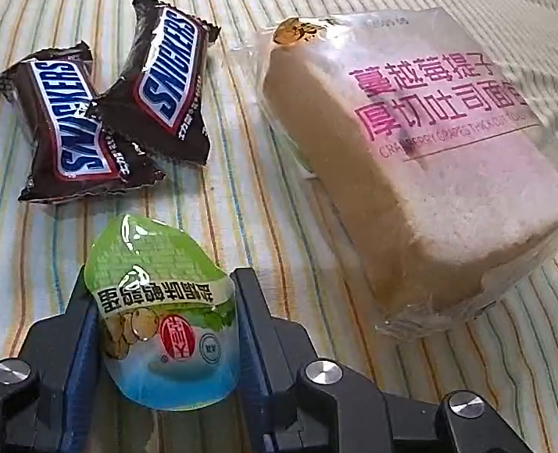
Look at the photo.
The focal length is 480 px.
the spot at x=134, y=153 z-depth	14 centimetres
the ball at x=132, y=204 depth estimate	No ball in view
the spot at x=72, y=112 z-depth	13 centimetres
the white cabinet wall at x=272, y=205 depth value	Not in this picture
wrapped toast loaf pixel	x=420, y=155
